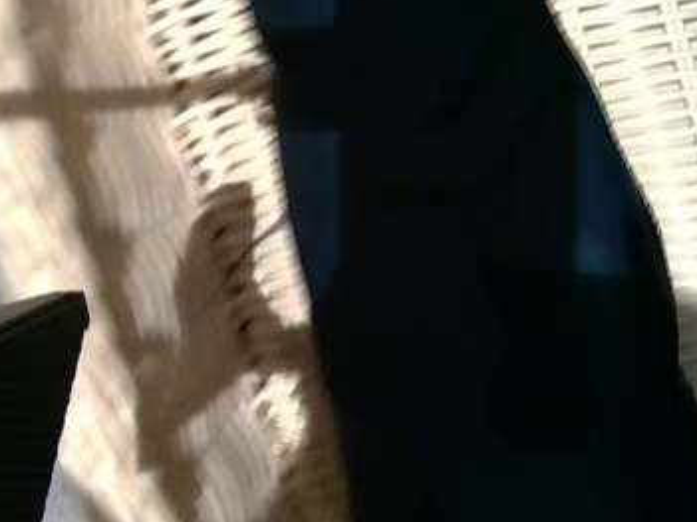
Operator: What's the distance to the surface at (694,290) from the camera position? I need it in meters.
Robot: 0.207 meters
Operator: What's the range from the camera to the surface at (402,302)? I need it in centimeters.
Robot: 18.5 centimeters
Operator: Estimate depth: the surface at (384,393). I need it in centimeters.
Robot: 18.8 centimeters
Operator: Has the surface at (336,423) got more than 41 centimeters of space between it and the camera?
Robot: No
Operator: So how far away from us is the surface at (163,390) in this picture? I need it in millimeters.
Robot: 167 millimeters
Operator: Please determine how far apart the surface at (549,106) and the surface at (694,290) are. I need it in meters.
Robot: 0.069 meters
